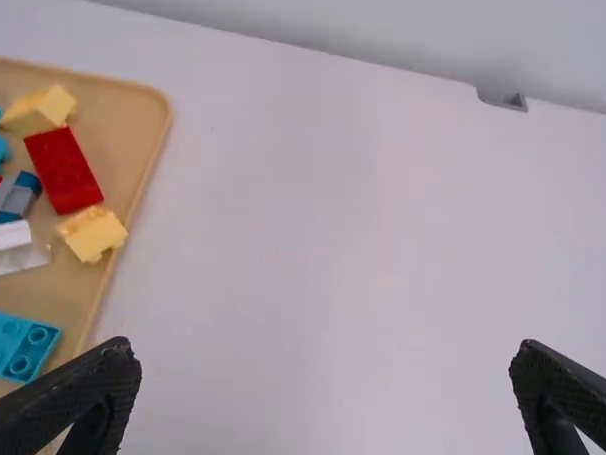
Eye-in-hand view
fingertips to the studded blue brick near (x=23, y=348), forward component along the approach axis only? 93mm
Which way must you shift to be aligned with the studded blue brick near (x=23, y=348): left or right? left
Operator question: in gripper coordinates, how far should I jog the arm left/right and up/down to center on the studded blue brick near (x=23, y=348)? left: 168mm, then down: 89mm
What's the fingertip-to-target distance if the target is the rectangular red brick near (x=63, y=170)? 270mm
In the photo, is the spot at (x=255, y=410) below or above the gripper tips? below
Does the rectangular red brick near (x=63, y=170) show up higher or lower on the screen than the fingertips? higher
